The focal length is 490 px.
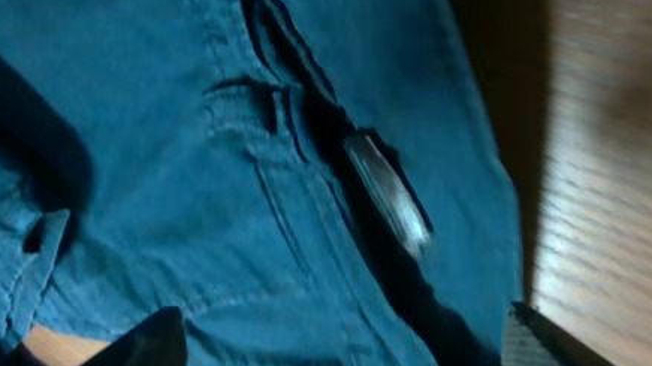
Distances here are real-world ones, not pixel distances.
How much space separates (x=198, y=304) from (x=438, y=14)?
0.149 metres

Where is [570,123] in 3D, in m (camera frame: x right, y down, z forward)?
(0.058, -0.014, 0.112)

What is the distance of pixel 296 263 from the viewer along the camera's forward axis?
6.17 inches

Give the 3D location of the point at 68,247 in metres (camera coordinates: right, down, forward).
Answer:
(-0.117, 0.029, 0.225)

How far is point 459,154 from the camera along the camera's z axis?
12.0cm

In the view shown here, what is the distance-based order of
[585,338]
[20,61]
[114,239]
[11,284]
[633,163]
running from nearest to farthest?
[633,163] < [585,338] < [20,61] < [114,239] < [11,284]

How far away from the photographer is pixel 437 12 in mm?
103

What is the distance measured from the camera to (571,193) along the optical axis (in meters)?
0.119

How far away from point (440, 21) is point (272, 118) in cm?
5.1

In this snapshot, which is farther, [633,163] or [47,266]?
[47,266]

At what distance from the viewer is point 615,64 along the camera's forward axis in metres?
0.102

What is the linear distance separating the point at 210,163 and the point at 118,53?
0.142ft

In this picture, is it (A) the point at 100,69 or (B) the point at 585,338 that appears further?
(A) the point at 100,69

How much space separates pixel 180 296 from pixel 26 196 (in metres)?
0.070

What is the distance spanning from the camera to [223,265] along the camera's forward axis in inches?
6.97

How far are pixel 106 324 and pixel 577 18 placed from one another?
0.239 meters

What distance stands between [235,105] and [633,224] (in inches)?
4.20

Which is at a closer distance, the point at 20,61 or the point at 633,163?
the point at 633,163

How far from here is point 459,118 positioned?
115 mm

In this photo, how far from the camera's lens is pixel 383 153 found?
128 millimetres

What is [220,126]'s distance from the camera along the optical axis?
14.3cm

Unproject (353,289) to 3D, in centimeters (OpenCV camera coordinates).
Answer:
(0.9, 3.3, 15.0)

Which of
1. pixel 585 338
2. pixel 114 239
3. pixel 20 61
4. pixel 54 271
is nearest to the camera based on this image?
pixel 585 338
